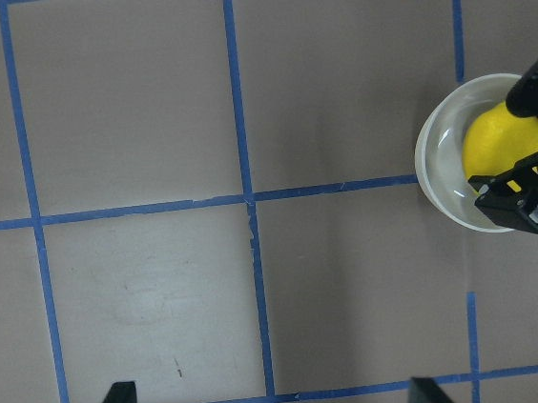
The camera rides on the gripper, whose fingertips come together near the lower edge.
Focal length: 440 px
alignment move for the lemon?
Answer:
right: 9.0 inches, up: 4.5 inches
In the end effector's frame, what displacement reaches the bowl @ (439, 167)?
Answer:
right: 8.1 inches, up: 3.5 inches, forward: 13.1 inches
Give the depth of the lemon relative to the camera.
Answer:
approx. 15.9 inches
